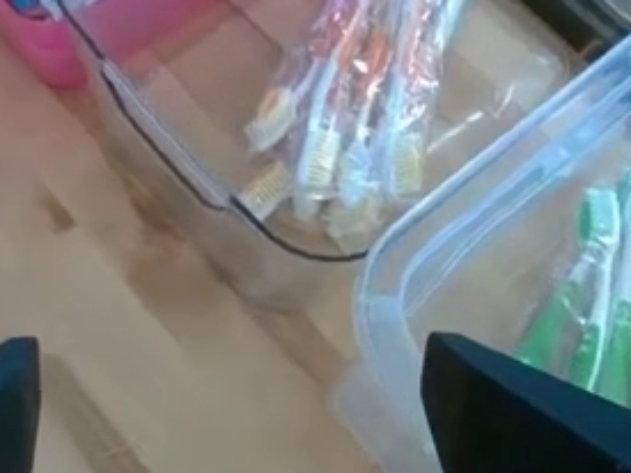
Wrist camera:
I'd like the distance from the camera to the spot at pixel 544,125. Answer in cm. The spot at pixel 544,125 sits about 23.6 cm away.
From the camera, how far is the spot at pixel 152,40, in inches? Roughly 15.2 in from the viewpoint.
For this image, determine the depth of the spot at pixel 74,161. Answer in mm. About 358 mm.
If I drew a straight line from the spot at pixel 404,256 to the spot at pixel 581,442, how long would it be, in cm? Straight line: 13.2 cm.
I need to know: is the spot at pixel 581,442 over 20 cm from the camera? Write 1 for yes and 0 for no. 0
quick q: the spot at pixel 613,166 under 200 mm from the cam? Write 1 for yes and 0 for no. 0
